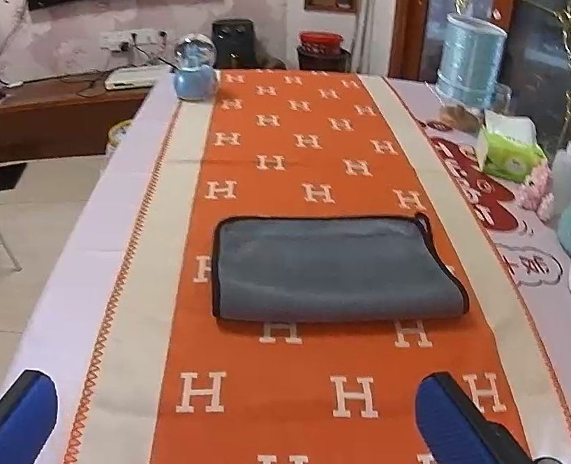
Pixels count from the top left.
pixel (134, 394) distance to camera (millimeters): 380
distance camera to the blue kettle at (196, 70) (millimeters): 905
greater camera distance (the orange H-patterned runner at (283, 430), the grey towel at (336, 270)): grey towel
3D distance between the tissue pack at (510, 147) and the orange H-patterned runner at (283, 430) (millimeters): 664
distance camera to the tissue pack at (510, 147) (millimeters): 733
